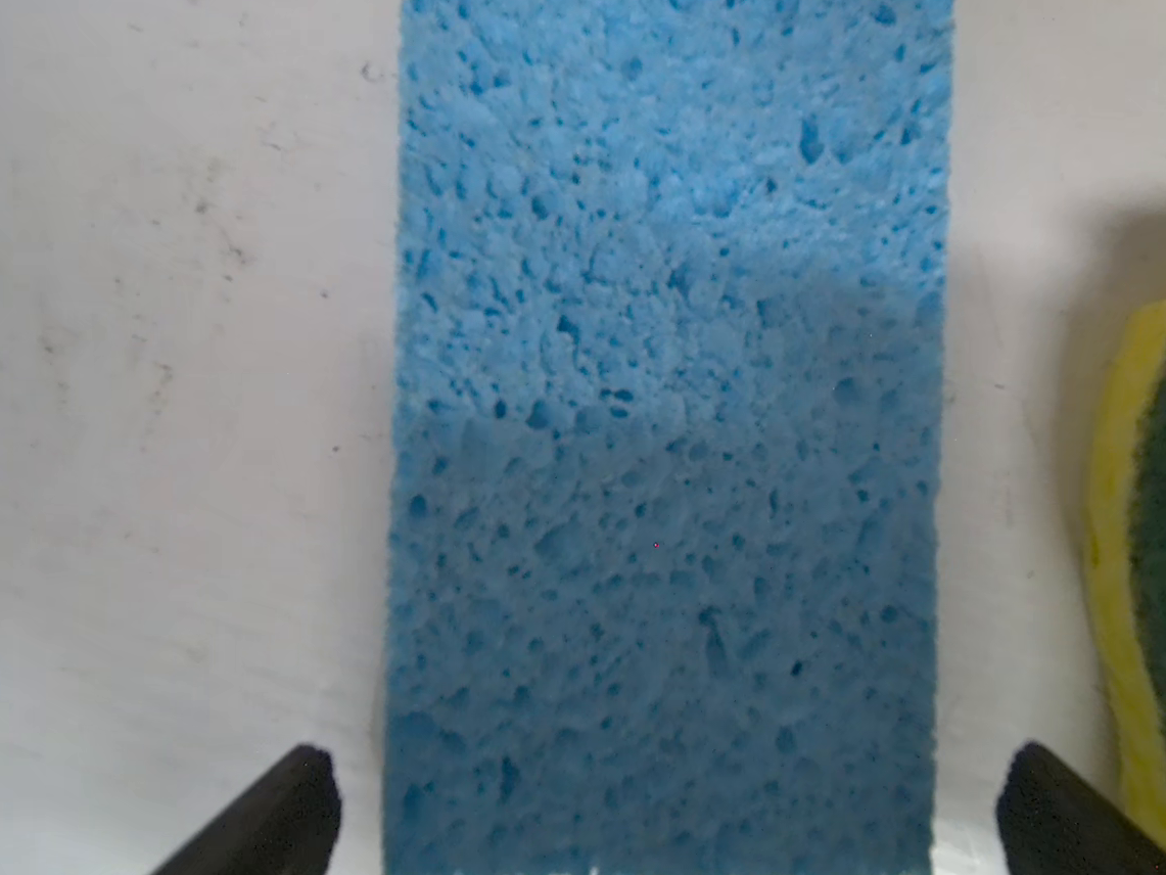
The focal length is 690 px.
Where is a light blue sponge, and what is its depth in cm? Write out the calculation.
Location: (669, 400)
Endpoints: (395, 408), (941, 420)
Size in the image = sqrt((941 - 395)**2 + (420 - 408)**2) = 546 px
Physical size ~ 7.3 cm
Distance from the camera = focal length * physical size / size in the image = 690 * 7.3 / 546 = 9.2 cm
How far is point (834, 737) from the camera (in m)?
0.093
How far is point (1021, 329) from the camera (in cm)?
11.1
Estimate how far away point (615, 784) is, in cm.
9.2
